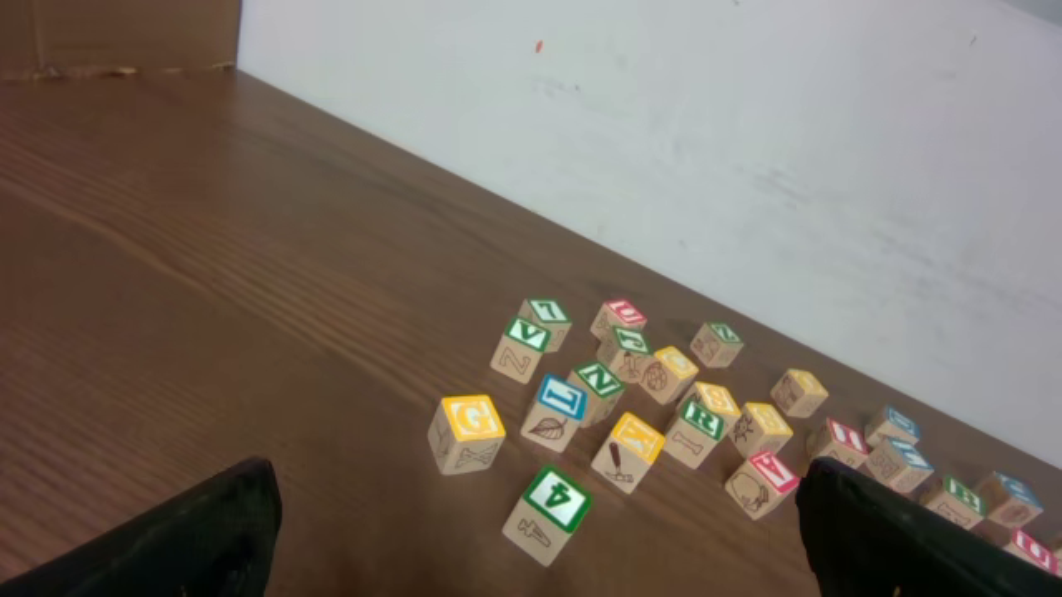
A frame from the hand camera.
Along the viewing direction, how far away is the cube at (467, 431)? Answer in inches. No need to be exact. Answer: Around 11 inches.
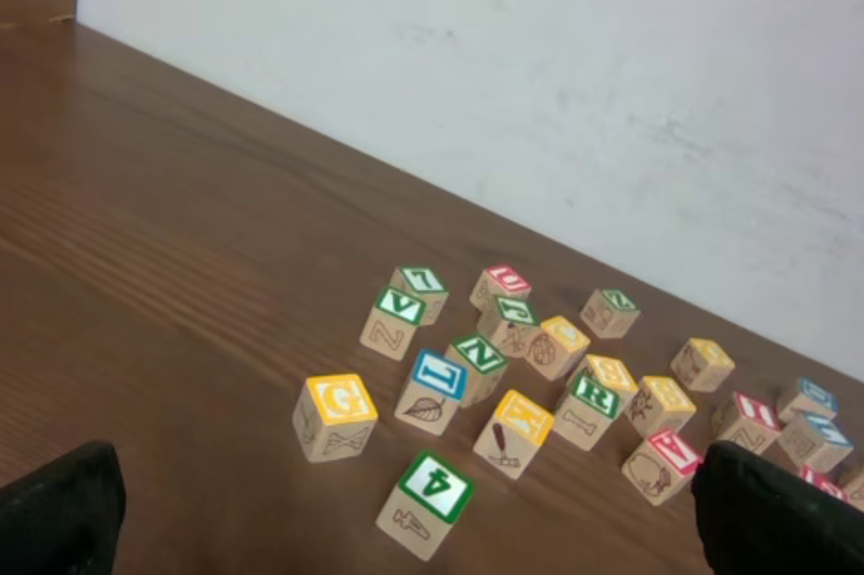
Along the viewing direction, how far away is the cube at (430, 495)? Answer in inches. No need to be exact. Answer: Around 10 inches.
